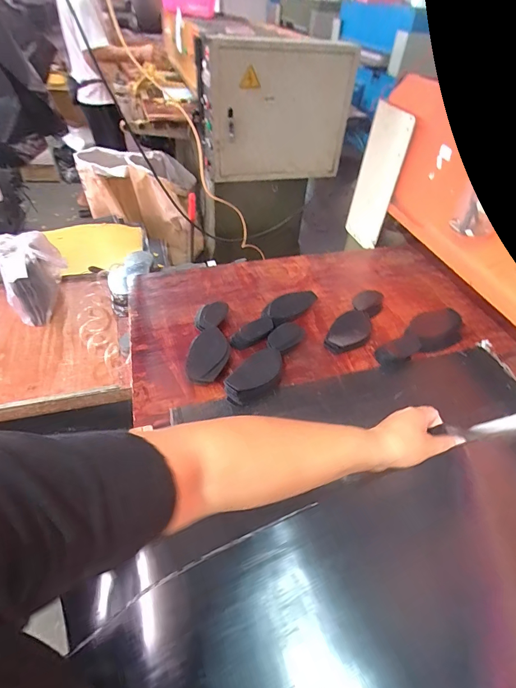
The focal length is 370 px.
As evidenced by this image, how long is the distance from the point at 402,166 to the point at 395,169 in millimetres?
27

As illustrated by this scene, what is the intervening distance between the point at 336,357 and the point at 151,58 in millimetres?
2444

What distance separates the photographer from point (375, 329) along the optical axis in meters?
0.74

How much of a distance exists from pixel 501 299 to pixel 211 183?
1.46 m

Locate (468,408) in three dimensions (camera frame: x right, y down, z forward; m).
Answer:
(0.343, 0.106, 0.600)

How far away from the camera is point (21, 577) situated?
0.553ft

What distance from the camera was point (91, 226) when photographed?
222.6 centimetres

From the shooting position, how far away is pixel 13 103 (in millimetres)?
723

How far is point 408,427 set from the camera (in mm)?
398

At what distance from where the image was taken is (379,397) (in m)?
0.60

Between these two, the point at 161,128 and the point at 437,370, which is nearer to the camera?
the point at 437,370

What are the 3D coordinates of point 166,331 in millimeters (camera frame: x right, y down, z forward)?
(-178, -25, 715)

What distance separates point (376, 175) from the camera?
38.35 inches

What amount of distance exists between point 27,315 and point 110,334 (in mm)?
235

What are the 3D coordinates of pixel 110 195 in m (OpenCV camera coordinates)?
(-0.946, -0.954, 2.356)

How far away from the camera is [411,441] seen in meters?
0.39

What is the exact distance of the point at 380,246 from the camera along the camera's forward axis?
99.4 centimetres

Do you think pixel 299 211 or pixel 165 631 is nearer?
pixel 165 631

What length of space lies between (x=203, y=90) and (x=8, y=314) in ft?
4.01

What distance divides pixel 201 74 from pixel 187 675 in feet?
5.92

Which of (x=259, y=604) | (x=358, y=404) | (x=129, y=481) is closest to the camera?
(x=129, y=481)

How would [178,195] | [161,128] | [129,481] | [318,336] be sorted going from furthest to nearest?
[178,195] > [161,128] > [318,336] > [129,481]

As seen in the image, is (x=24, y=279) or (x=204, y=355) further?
(x=24, y=279)
